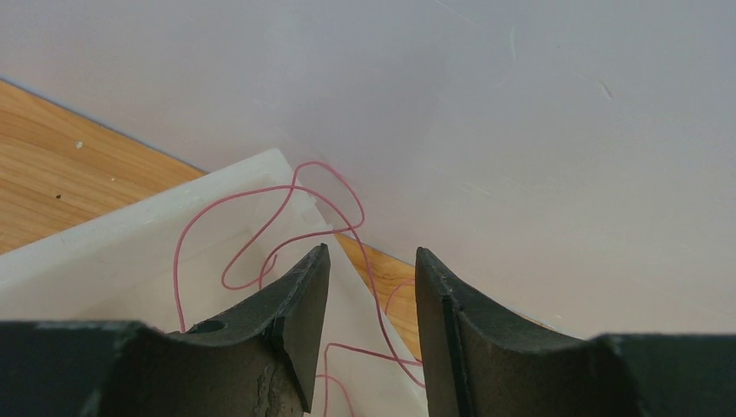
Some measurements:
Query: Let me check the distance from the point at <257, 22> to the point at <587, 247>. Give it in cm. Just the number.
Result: 17.2
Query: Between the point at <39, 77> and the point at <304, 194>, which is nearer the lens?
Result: point at <304, 194>
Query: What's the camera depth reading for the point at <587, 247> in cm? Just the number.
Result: 18.1
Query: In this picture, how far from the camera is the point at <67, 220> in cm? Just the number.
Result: 19.1
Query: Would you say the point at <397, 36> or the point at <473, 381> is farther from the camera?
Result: point at <397, 36>
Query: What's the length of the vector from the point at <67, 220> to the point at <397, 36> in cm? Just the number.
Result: 19.2
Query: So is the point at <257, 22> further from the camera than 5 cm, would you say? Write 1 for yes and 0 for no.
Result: 1
